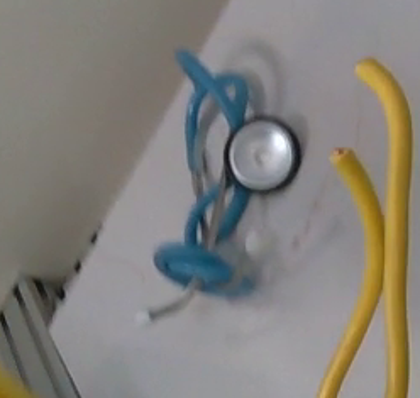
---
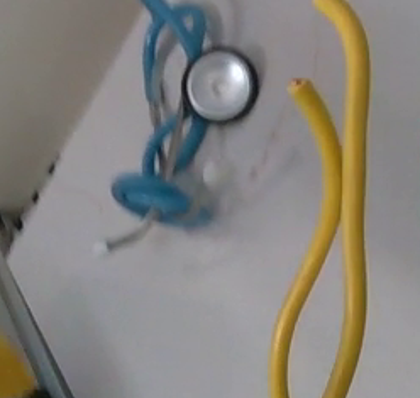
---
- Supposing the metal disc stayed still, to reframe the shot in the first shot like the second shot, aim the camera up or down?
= down
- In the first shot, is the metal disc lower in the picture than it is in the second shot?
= yes
